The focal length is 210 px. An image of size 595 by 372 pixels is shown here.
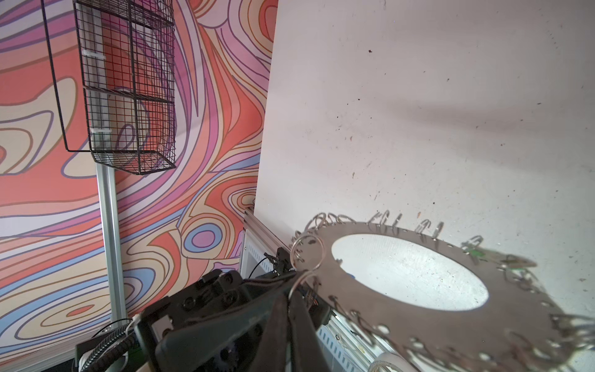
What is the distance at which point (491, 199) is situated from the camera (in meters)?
0.25

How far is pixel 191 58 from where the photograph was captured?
0.50 meters

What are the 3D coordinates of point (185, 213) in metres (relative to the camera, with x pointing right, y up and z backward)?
(-0.290, -0.075, -0.608)

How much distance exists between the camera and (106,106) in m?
0.41

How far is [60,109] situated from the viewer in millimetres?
390

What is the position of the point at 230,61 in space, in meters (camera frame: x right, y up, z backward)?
(-0.147, 0.309, -0.553)

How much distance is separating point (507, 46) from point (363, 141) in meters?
0.19

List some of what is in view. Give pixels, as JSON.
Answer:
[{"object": "keyring", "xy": [402, 329]}]

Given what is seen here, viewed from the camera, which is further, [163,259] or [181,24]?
[163,259]

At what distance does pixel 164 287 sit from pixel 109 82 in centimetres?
53.5

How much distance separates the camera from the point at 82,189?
1.471ft

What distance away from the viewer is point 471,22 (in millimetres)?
251

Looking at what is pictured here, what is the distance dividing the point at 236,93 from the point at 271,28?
20.1cm

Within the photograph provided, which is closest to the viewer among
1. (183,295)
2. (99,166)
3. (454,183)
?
(183,295)

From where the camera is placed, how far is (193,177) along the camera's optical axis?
0.59 meters

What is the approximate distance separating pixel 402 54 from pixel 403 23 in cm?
4.1

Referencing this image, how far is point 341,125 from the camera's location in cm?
40.5

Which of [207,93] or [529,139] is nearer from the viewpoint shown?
[529,139]
